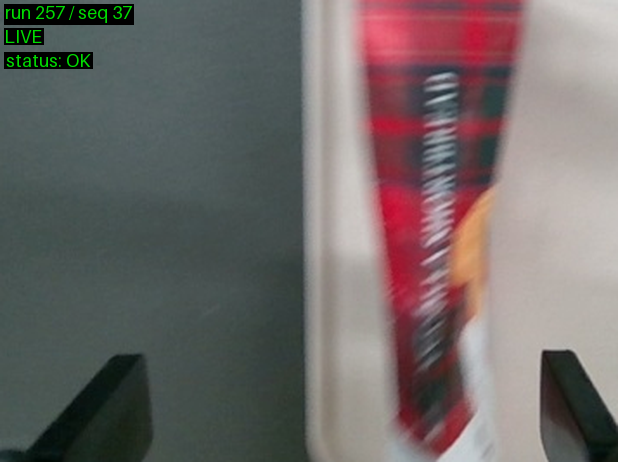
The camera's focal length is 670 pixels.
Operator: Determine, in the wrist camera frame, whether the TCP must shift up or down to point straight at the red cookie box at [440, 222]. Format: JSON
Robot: {"result": "up"}
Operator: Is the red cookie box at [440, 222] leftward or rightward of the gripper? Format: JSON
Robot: {"result": "right"}
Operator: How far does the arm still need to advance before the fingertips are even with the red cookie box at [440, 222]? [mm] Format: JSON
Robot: {"result_mm": 10}
